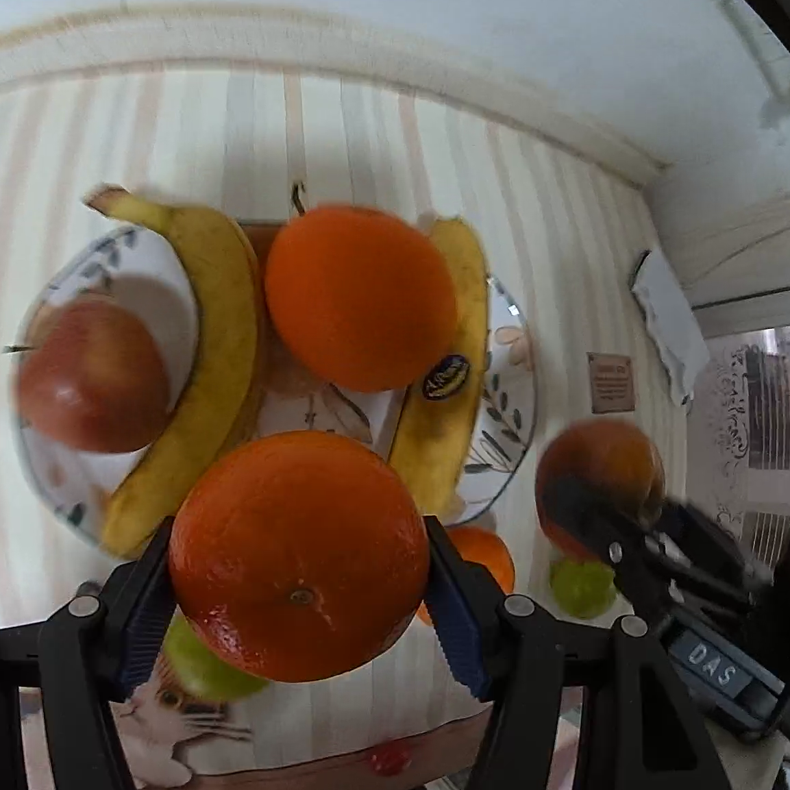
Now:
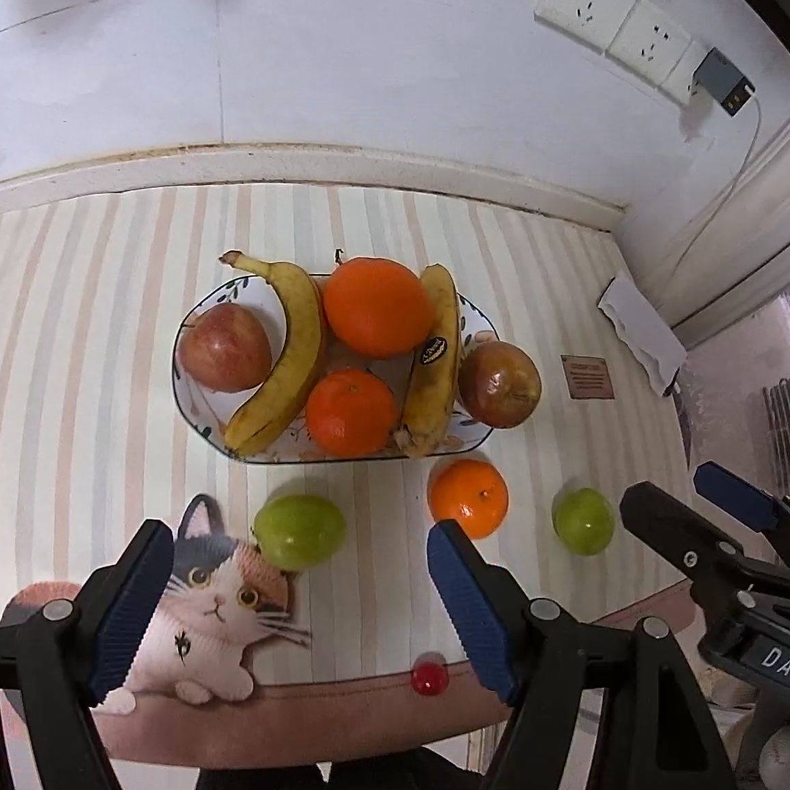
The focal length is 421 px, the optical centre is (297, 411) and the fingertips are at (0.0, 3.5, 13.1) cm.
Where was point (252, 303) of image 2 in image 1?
[145, 271]
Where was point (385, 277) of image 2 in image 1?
[373, 245]
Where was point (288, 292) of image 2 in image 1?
[201, 263]
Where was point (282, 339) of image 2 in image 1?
[190, 351]
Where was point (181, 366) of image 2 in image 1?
[23, 409]
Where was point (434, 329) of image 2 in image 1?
[452, 342]
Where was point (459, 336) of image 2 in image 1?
[486, 349]
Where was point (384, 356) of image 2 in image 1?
[367, 388]
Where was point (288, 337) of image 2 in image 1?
[200, 348]
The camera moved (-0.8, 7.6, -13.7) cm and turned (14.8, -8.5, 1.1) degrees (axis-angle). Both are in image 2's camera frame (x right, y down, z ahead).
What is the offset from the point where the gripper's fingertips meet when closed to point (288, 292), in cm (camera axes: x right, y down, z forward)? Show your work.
Match in image 1: (201, 263)
Lens distortion: small
With the camera's turn undone = (201, 263) rotated by (-14.8, 8.5, -1.1) degrees = (267, 381)
Shift in y = 381 - 292 = 89 px
Pixels from centre = 381 - 411 = -30 px
Depth = (focal length × move down - pixels from centre × move ahead) / shift = (421 × 7.6 - (-30) × (-13.7)) / 89 = (3199.6 - 411) / 89 = 2788.6 / 89 = 31.3 cm
Right of the camera ≈ -0.7 cm
Down from the camera ≈ -9.0 cm
Offset = (right, down, depth) - fingertips = (-0.7, -9.0, 31.3) - (0.0, 3.5, 13.1) = (-0.7, -12.5, 18.2) cm
Would closing now pinch that exact spot? no
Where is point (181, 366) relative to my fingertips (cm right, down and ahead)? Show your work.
Match in image 1: (23, 409)
Lens distortion: large, but it has little effect on this depth
With the camera's turn undone = (23, 409) rotated by (-14.8, 8.5, -1.1) degrees = (99, 520)
Shift in y = 520 - 366 = 154 px
Pixels from centre = 520 - 411 = 109 px
Depth = (focal length × move down - pixels from centre × move ahead) / shift = (421 × 7.6 - 109 × (-13.7)) / 154 = (3199.6 - (-1493.3)) / 154 = 4692.9 / 154 = 30.5 cm
Right of the camera ≈ -8.7 cm
Down from the camera ≈ -3.4 cm
Offset = (right, down, depth) - fingertips = (-8.7, -3.4, 30.5) - (0.0, 3.5, 13.1) = (-8.7, -6.9, 17.4) cm
Would closing now pinch that exact spot? no
